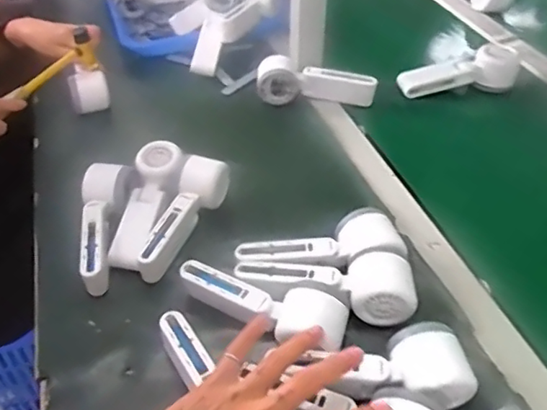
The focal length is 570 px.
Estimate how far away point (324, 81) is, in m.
0.819
